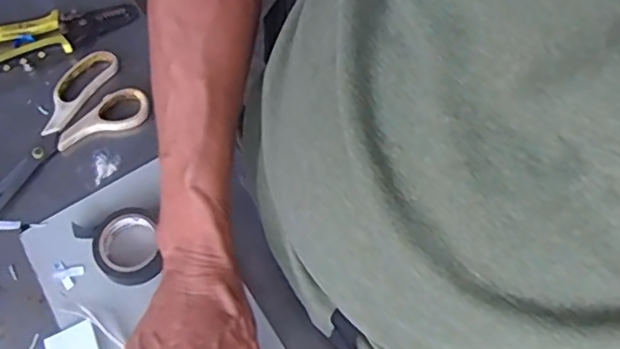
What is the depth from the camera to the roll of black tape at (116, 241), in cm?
49.9
